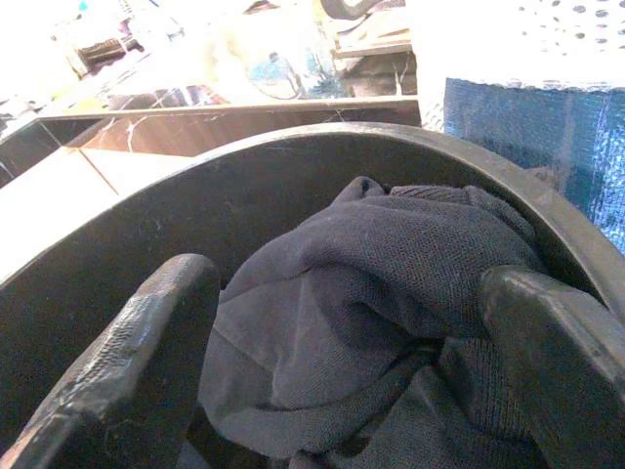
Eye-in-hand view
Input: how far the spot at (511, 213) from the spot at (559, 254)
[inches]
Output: roughly 0.8 inches
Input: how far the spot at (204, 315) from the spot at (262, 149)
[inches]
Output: roughly 6.2 inches
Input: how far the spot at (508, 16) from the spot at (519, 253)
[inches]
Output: roughly 5.4 inches
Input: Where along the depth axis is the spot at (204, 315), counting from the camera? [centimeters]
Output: 8.8 centimeters from the camera.
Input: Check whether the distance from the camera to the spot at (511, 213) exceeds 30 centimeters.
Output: no
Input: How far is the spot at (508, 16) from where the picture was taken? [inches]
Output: 7.2 inches.
